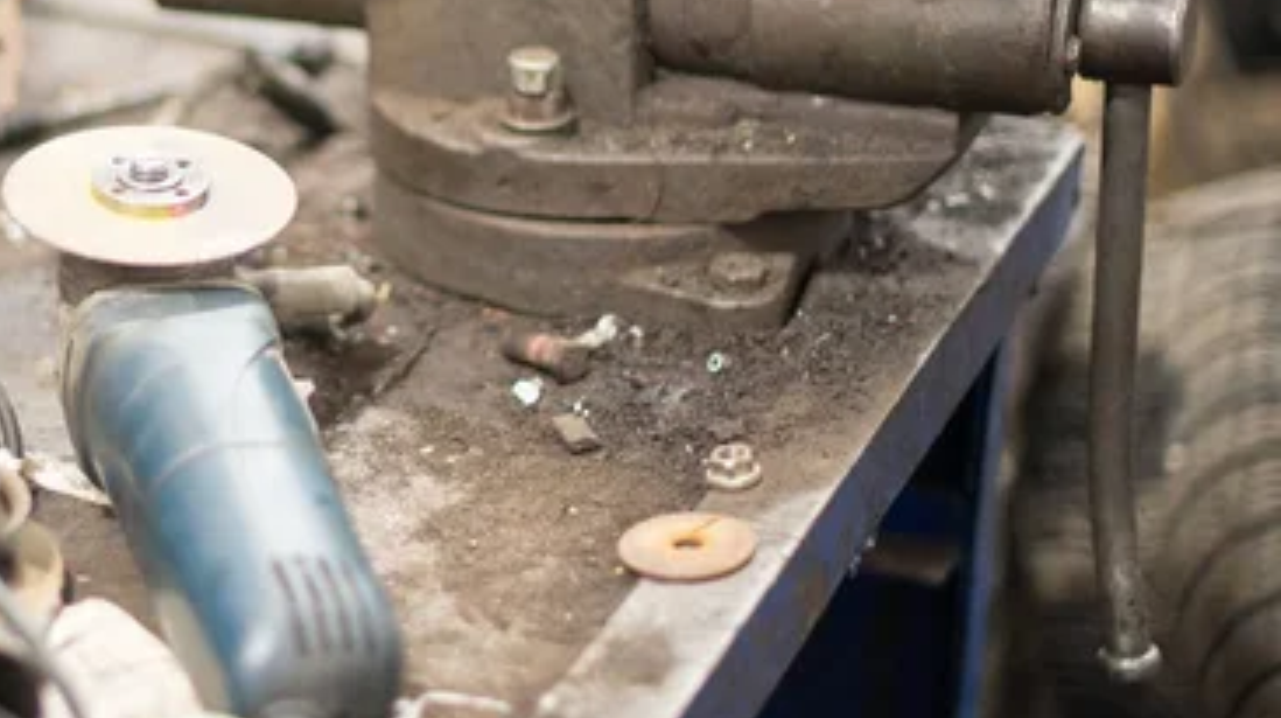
Tell me the distance from the camera to the metal rod at pixel [1118, 380]. Answer in meters. Just the number.
Answer:
1.69
How much distance separates the camera from the grinder cutting disc at pixel [148, 197]? Answer in meters. Just the number.
Answer:
1.59
how far away is the point at [642, 569] from the camera in this shot
Answer in meters. Just the number.
Answer:
1.52
Is the point at [617, 309] in excess of 3.9 metres from the lens?
Answer:
Nope
Tell me the distance from the viewpoint to the point at [463, 152]. Answer in meters. Just the number.
Answer:
1.73
